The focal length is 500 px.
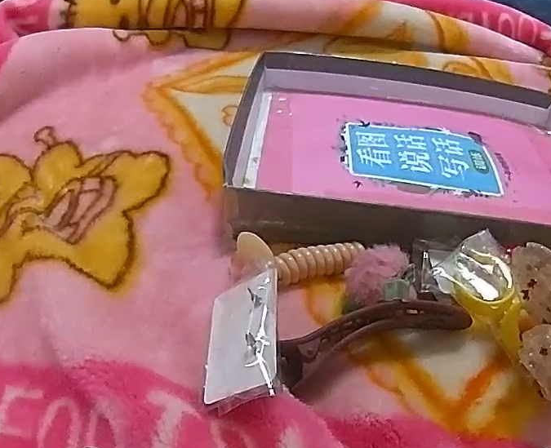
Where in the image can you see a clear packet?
(242, 342)

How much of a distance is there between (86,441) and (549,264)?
0.798ft

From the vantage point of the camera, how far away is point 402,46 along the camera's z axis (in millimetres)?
586

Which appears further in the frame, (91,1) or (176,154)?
(91,1)

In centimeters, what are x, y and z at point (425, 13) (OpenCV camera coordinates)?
(17.7, -26.9, 56.9)

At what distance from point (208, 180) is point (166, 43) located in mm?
268

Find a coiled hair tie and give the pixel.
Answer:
(316, 264)

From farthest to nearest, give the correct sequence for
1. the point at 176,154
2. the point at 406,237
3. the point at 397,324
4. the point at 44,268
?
the point at 176,154 > the point at 406,237 > the point at 44,268 > the point at 397,324

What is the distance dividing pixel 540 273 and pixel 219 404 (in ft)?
0.56

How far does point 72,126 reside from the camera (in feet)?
1.39

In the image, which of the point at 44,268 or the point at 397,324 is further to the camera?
the point at 44,268

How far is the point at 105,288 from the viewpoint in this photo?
10.61 inches

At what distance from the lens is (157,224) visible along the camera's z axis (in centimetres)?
32.9

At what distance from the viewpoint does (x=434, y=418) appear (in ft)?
0.71

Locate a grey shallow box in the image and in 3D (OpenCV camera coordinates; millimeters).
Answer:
[442, 155], at (135, -60, 399)

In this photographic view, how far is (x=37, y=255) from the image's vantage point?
0.28m

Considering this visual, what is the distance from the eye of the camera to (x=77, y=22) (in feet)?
1.70

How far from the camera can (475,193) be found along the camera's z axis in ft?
1.21

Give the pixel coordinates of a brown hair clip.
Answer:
[369, 326]

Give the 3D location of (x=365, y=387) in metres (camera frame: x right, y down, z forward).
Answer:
(0.043, 0.078, 0.231)

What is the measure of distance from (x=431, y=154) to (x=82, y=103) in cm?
32.3
